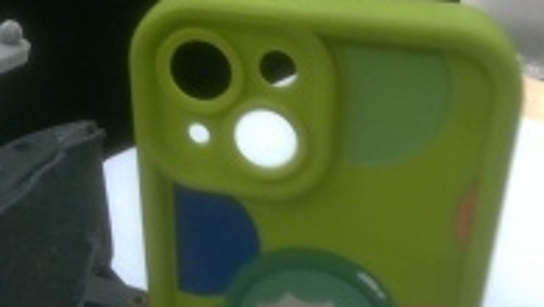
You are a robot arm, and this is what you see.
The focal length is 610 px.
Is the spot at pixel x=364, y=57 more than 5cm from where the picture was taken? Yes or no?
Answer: Yes
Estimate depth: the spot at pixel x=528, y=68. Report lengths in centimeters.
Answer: Looks like 192.8cm.
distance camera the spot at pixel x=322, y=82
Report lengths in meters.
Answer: Approximately 0.105m.
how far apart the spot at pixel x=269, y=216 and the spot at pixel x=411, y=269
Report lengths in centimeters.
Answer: I'd say 3.0cm.
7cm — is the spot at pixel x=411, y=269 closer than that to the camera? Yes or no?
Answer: No
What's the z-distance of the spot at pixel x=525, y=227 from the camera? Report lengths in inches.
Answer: Looks like 13.3in.
